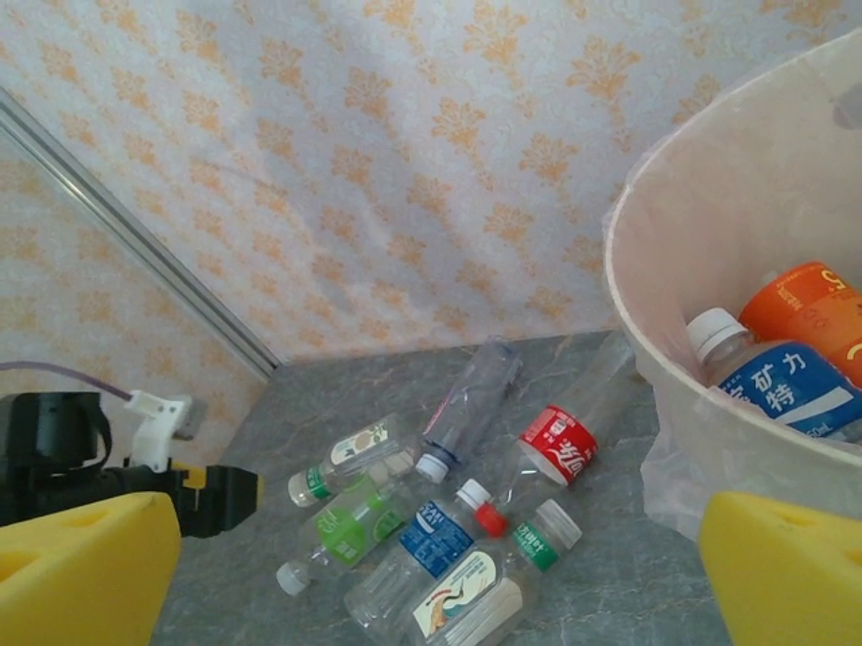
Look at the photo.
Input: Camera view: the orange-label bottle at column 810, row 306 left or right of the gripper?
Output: right
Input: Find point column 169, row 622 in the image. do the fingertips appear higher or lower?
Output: higher
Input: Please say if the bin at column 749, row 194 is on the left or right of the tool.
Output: right
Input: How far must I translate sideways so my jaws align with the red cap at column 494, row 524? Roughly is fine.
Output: right: 5 centimeters
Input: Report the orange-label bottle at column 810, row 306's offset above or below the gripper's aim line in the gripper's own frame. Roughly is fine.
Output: down: 5 centimeters
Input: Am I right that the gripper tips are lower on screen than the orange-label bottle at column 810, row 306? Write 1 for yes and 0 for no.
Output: 1
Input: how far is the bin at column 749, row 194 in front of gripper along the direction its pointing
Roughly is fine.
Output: about 24 centimeters
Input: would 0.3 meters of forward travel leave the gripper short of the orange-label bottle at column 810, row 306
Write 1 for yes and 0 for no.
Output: 0
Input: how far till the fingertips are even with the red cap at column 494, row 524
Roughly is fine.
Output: about 27 centimeters
